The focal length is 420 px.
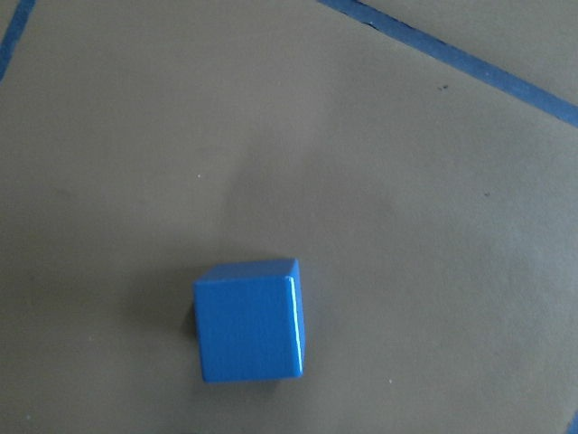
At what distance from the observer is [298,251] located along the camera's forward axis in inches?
9.70

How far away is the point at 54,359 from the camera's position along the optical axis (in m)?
0.26

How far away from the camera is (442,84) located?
236 millimetres

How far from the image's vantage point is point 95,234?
254 millimetres

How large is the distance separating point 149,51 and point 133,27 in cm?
1.7

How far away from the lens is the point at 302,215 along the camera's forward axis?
24.5 cm

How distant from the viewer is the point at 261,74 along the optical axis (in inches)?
9.55

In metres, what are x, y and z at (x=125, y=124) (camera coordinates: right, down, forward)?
(-0.098, -0.055, 0.250)

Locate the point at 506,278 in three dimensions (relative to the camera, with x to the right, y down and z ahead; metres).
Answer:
(0.124, 0.036, 0.239)

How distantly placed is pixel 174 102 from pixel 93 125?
52mm

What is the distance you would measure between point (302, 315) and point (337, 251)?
0.140 feet

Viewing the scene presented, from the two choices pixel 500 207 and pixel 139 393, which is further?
pixel 139 393

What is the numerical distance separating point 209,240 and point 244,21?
13.0 cm

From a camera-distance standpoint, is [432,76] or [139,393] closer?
[432,76]

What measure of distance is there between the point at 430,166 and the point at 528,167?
0.179 ft

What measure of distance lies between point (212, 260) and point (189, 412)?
9.5cm

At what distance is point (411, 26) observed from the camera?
236 millimetres

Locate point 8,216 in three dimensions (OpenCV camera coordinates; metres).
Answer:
(-0.174, 0.001, 0.258)

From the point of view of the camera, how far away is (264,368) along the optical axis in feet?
0.65

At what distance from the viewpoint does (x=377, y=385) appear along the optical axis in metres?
0.25
